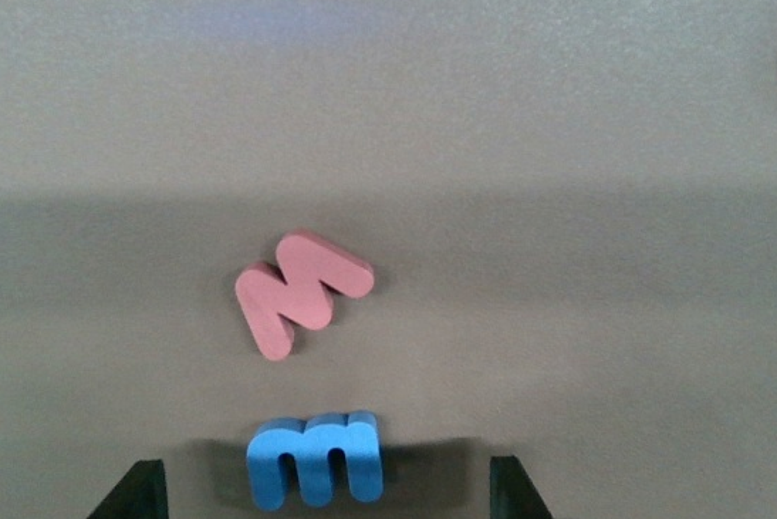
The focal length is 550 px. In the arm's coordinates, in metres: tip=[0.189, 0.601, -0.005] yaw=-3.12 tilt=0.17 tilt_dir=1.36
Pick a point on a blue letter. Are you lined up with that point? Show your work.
Blue letter: at (310, 441)
Where the gripper would land: (329, 465)
Error right in the image ≈ -0.004 m
Error up in the image ≈ 0.015 m
Image right, in the arm's axes = (cos(yaw), sin(yaw)) = (cos(-3.12), sin(-3.12)) = (-1.000, -0.022)
Image up, in the arm's axes = (-sin(yaw), cos(yaw)) = (0.022, -1.000)
Move = error right · image right + error up · image up = -0.004 · (-1.000, -0.022) + 0.015 · (0.022, -1.000) = (0.004, -0.015) m
Goal = tip + move = (0.189, 0.601) + (0.004, -0.015) = (0.193, 0.586) m
Distance to move = √(0.004² + (-0.015)²) = 0.016 m
Lined up (within 0.02 m)? 0.016 < 0.02, so yes
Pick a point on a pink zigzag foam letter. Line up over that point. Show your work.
Pink zigzag foam letter: at (313, 263)
Where the gripper would land: (329, 465)
Error right in the image ≈ -0.002 m
Error up in the image ≈ 0.065 m
Image right, in the arm's axes = (cos(yaw), sin(yaw)) = (cos(-3.12), sin(-3.12)) = (-1.000, -0.022)
Image up, in the arm's axes = (-sin(yaw), cos(yaw)) = (0.022, -1.000)
Move = error right · image right + error up · image up = -0.002 · (-1.000, -0.022) + 0.065 · (0.022, -1.000) = (0.003, -0.065) m
Goal = tip + move = (0.189, 0.601) + (0.003, -0.065) = (0.192, 0.536) m
Distance to move = √(0.003² + (-0.065)²) = 0.065 m
Lined up to begin with (within 0.02 m)? 0.065 ≥ 0.02, so no
